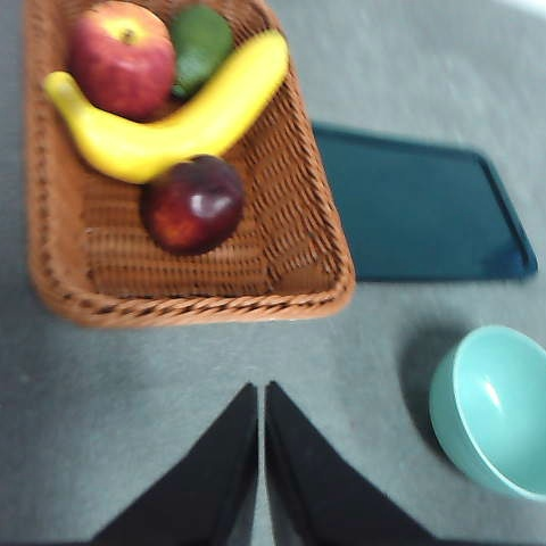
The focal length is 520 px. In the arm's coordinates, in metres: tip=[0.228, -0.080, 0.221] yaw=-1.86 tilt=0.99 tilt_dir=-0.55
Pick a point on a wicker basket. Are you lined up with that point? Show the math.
Wicker basket: pixel (66, 273)
Spot straight below the gripper: (126, 521)
Error right in the picture: about -0.056 m
Error up in the picture: about 0.104 m
Picture right, in the arm's axes = (cos(yaw), sin(yaw)) = (cos(-1.86), sin(-1.86)) = (-0.285, -0.958)
Picture up, in the arm's axes = (-sin(yaw), cos(yaw)) = (0.958, -0.285)
Move = error right * picture right + error up * picture up = -0.056 * (-0.285, -0.958) + 0.104 * (0.958, -0.285) = (0.116, 0.024) m
Target = tip + move = (0.228, -0.080) + (0.116, 0.024) = (0.344, -0.056) m
Length of the move = sqrt(0.116^2 + 0.024^2) = 0.118 m
Lined up (within 0.02 m)? 0.118 >= 0.02, so no
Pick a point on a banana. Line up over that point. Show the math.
Banana: pixel (183, 137)
Spot straight below the gripper: (126, 521)
Error right in the picture: about -0.006 m, after correcting for the viewing angle (in raw pixels, the point is right of the landing spot)
Error up in the picture: about 0.226 m
Picture right, in the arm's axes = (cos(yaw), sin(yaw)) = (cos(-1.86), sin(-1.86)) = (-0.285, -0.958)
Picture up, in the arm's axes = (-sin(yaw), cos(yaw)) = (0.958, -0.285)
Move = error right * picture right + error up * picture up = -0.006 * (-0.285, -0.958) + 0.226 * (0.958, -0.285) = (0.218, -0.059) m
Target = tip + move = (0.228, -0.080) + (0.218, -0.059) = (0.446, -0.139) m
Length of the move = sqrt(0.218^2 + (-0.059)^2) = 0.226 m
Lined up before the move (within 0.02 m)? 0.226 >= 0.02, so no
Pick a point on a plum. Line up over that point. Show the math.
Plum: pixel (191, 204)
Spot straight below the gripper: (126, 521)
Error right in the picture: about 0.003 m
Error up in the picture: about 0.164 m
Picture right, in the arm's axes = (cos(yaw), sin(yaw)) = (cos(-1.86), sin(-1.86)) = (-0.285, -0.958)
Picture up, in the arm's axes = (-sin(yaw), cos(yaw)) = (0.958, -0.285)
Move = error right * picture right + error up * picture up = 0.003 * (-0.285, -0.958) + 0.164 * (0.958, -0.285) = (0.156, -0.050) m
Target = tip + move = (0.228, -0.080) + (0.156, -0.050) = (0.384, -0.130) m
Length of the move = sqrt(0.156^2 + (-0.050)^2) = 0.164 m
Lined up before the move (within 0.02 m)? 0.164 >= 0.02, so no
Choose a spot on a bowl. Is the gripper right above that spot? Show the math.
Bowl: pixel (510, 412)
Spot straight below the gripper: (126, 521)
Error right in the picture: about 0.293 m
Error up in the picture: about 0.094 m
Picture right, in the arm's axes = (cos(yaw), sin(yaw)) = (cos(-1.86), sin(-1.86)) = (-0.285, -0.958)
Picture up, in the arm's axes = (-sin(yaw), cos(yaw)) = (0.958, -0.285)
Move = error right * picture right + error up * picture up = 0.293 * (-0.285, -0.958) + 0.094 * (0.958, -0.285) = (0.007, -0.307) m
Target = tip + move = (0.228, -0.080) + (0.007, -0.307) = (0.235, -0.387) m
Length of the move = sqrt(0.007^2 + (-0.307)^2) = 0.307 m
Lined up (within 0.02 m)? 0.307 >= 0.02, so no
